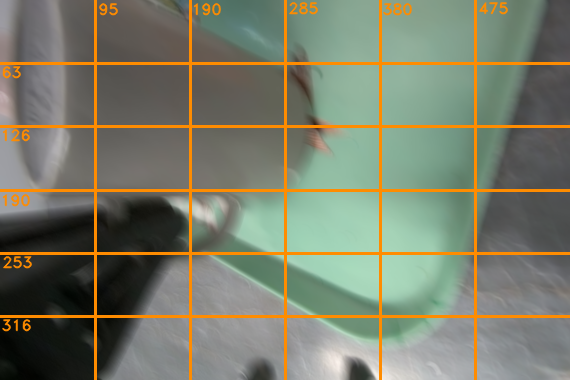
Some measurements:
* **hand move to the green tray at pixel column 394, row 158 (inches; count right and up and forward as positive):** (+2, +2, +3)
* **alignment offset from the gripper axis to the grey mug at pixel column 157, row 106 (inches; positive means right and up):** (-2, +3)
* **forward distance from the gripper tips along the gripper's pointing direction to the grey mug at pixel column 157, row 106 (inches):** 2
